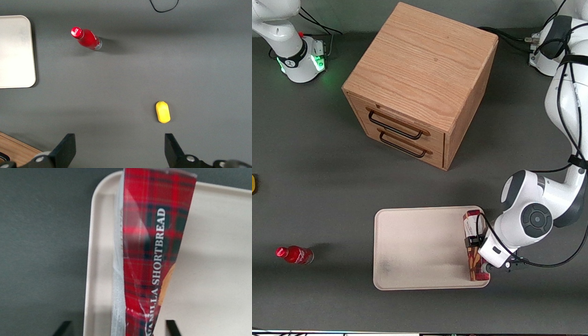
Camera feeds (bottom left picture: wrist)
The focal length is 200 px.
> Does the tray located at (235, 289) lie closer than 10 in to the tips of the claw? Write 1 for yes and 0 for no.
1
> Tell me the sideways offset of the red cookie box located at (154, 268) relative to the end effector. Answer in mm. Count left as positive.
-25
